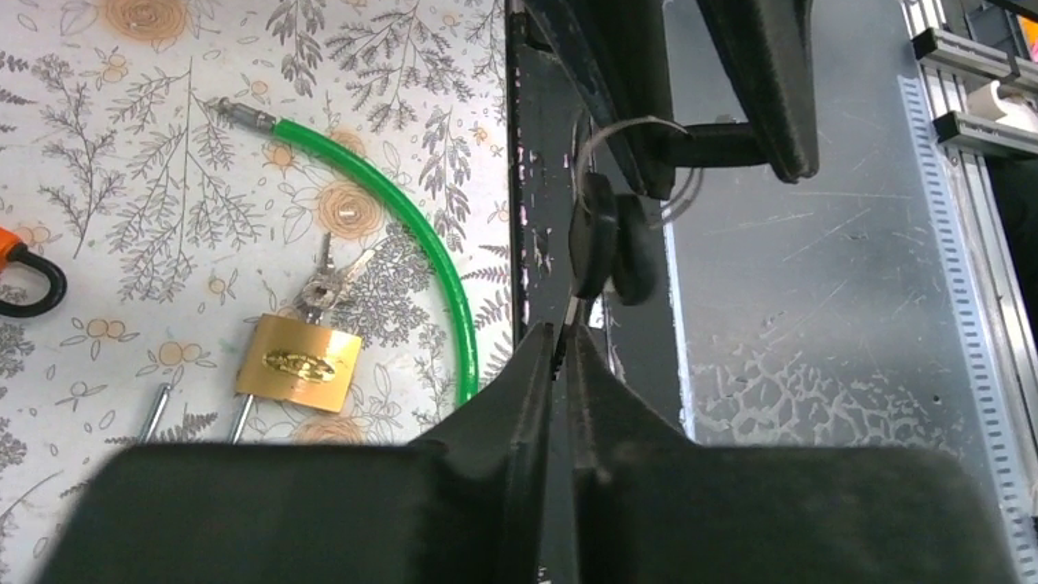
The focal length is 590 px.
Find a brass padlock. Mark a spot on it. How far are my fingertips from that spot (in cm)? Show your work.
Where the fingertips would meet: at (559, 335), depth ≈ 14.9 cm
Brass padlock: at (301, 356), depth ≈ 32.9 cm
Ahead = object depth - fingertip depth = 32.9 - 14.9 = 18.0 cm
Right of the fingertips ≈ -14.8 cm
Down from the fingertips ≈ 3.5 cm
Straight-line distance = √(ahead² + right² + down²) = √(18.0² + (-14.8)² + 3.5²) = 23.6 cm
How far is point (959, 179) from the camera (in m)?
0.664
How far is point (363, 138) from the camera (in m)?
0.396
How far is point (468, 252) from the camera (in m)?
0.403
